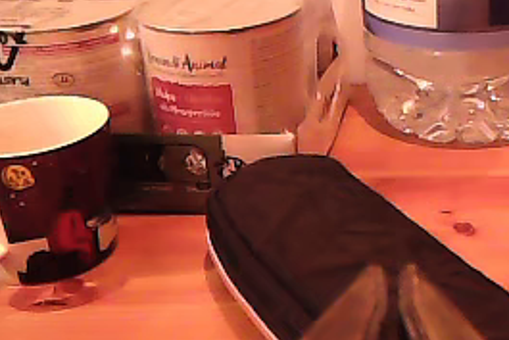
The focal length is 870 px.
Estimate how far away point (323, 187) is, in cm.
48.9
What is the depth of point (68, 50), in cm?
51.1
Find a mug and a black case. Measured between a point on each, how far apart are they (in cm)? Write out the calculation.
Mug: pixel (33, 158), depth ≈ 44.6 cm
Black case: pixel (298, 225), depth ≈ 44.7 cm
Offset in the image plane ≈ 14.0 cm
Depth offset = 44.7 - 44.6 = 0.1 cm
Distance = sqrt(offset in the image plane^2 + depth offset^2) = sqrt(14.0^2 + 0.1^2) = 14.0 cm
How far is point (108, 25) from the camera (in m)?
0.520
